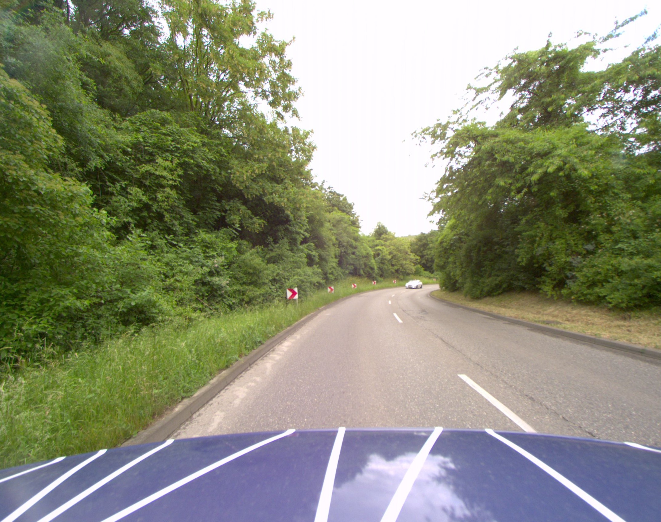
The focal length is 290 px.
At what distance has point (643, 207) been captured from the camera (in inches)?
338

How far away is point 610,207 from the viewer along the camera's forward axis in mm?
8848

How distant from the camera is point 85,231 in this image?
4495 mm

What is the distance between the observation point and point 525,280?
12766 mm

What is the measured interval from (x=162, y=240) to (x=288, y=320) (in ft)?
15.0

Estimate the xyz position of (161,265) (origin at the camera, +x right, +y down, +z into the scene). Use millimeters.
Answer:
(-4760, 164, 8300)

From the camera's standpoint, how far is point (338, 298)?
70.4 feet

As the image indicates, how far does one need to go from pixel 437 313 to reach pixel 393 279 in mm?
40785

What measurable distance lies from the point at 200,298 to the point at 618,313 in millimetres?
12394

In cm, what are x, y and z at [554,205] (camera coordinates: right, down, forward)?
(780, -191, 985)

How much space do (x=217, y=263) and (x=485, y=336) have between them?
352 inches

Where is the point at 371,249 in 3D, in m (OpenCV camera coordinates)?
(6.78, -1.72, 47.58)

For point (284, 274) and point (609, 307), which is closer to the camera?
point (609, 307)

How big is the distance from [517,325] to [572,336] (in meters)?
2.14

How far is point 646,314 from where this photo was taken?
7085mm

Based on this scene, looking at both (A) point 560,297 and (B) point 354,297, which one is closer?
(A) point 560,297

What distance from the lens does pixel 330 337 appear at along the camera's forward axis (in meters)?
8.58

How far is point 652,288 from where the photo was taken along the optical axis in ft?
22.1

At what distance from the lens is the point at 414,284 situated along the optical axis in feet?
157

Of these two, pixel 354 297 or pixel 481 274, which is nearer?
pixel 481 274

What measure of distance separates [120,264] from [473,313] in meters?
13.2

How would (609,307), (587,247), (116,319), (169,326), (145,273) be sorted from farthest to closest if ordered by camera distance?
(587,247)
(609,307)
(169,326)
(145,273)
(116,319)

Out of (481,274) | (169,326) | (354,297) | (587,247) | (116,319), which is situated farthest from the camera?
(354,297)
